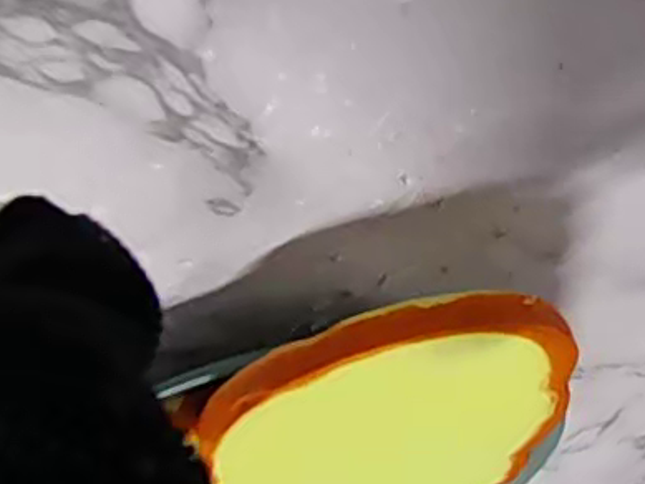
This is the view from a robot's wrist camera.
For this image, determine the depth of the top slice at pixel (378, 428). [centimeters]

23.0

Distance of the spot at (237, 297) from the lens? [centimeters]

23.5

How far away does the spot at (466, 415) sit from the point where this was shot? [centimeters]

23.9

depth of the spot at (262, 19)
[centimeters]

17.0

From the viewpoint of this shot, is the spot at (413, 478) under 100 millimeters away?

no

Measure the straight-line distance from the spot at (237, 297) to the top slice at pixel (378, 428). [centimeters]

4.8

